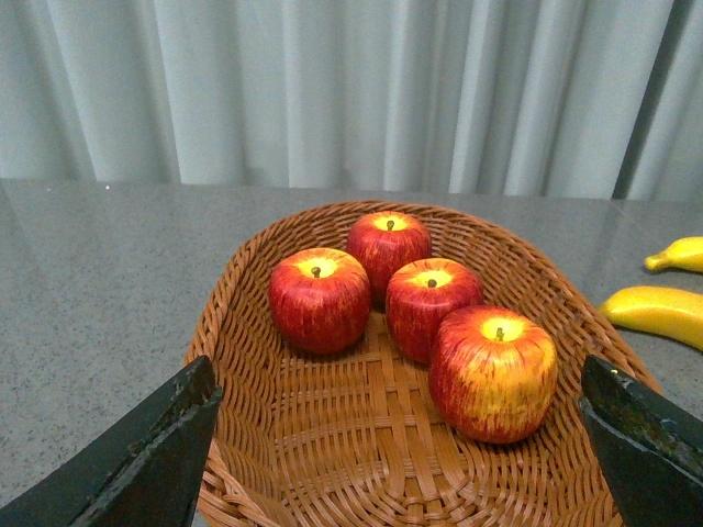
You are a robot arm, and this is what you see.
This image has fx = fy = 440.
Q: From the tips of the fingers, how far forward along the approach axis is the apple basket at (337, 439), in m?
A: 0.088 metres
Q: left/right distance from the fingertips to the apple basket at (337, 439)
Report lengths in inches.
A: left by 0.6 inches
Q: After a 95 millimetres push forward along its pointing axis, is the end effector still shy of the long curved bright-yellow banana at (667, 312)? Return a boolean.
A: true
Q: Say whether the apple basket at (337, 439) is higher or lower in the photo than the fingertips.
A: lower
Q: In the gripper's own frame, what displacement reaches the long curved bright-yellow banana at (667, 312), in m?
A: right by 0.242 metres, then down by 0.132 metres, then forward by 0.204 metres
